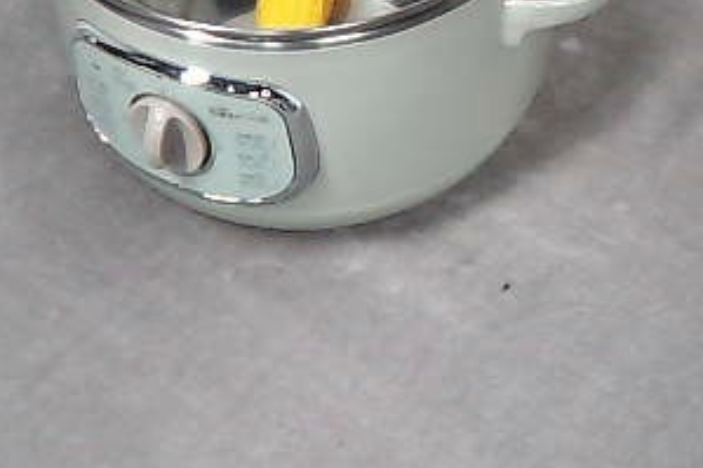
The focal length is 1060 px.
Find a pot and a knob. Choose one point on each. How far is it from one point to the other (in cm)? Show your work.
Pot: at (342, 123), depth ≈ 46.1 cm
Knob: at (175, 142), depth ≈ 47.6 cm
Offset in the image plane ≈ 7.5 cm
Depth offset = 47.6 - 46.1 = 1.5 cm
Total distance = sqrt(offset in the image plane^2 + depth offset^2) = sqrt(7.5^2 + 1.5^2) = 7.6 cm
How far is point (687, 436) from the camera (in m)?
0.473
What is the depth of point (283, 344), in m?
0.509
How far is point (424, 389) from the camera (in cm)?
49.2
